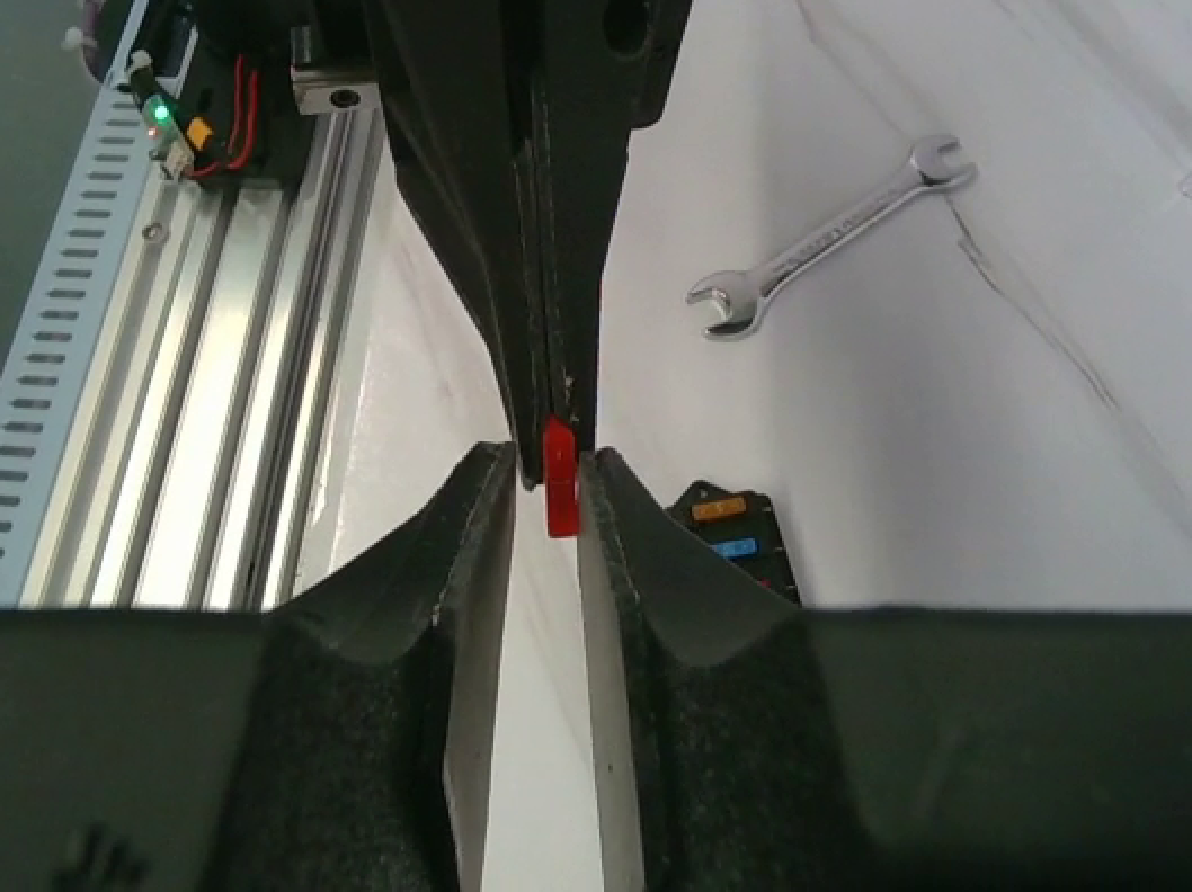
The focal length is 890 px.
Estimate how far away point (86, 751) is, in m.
0.030
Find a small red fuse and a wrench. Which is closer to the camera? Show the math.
Small red fuse: pixel (562, 462), depth ≈ 15.3 cm
Wrench: pixel (746, 293), depth ≈ 39.2 cm
Depths: 15.3 < 39.2
Answer: small red fuse
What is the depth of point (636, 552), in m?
0.094
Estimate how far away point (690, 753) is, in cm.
5.1
